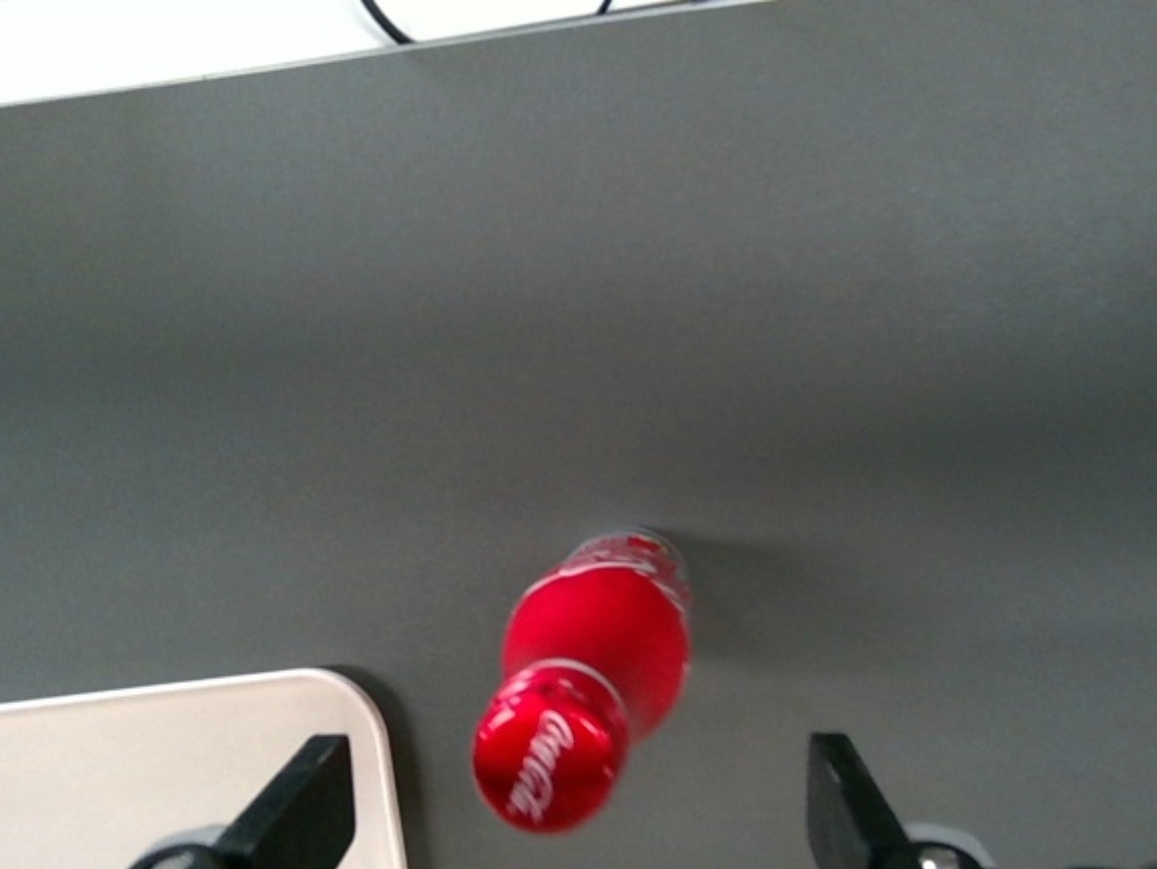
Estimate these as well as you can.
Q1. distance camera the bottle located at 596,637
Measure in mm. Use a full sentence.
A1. In camera coordinates, the bottle located at 596,637 has a depth of 166 millimetres.

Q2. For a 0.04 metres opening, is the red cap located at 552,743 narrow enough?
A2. Yes

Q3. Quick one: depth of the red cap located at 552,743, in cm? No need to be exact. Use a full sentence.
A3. In this image, the depth of the red cap located at 552,743 is roughly 13 centimetres.

